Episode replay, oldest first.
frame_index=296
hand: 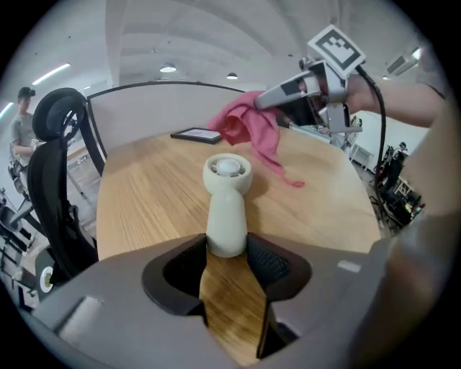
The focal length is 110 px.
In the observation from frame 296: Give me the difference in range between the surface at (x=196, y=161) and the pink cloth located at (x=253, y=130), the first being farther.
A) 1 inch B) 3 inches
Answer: B)
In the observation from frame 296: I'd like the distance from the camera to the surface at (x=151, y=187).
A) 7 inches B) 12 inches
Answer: A)
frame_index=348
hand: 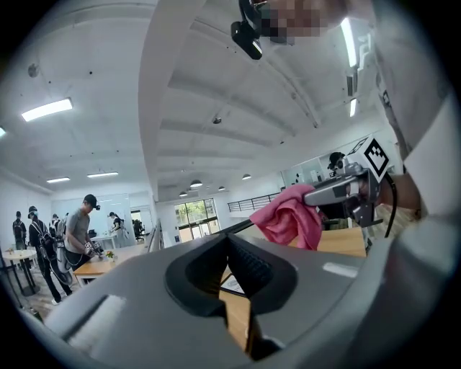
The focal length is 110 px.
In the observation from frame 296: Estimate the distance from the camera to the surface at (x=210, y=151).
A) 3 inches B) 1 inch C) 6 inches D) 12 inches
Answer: D)
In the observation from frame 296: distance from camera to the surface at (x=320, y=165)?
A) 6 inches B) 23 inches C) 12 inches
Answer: C)
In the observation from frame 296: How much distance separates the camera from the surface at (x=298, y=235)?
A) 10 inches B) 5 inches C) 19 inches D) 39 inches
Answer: B)
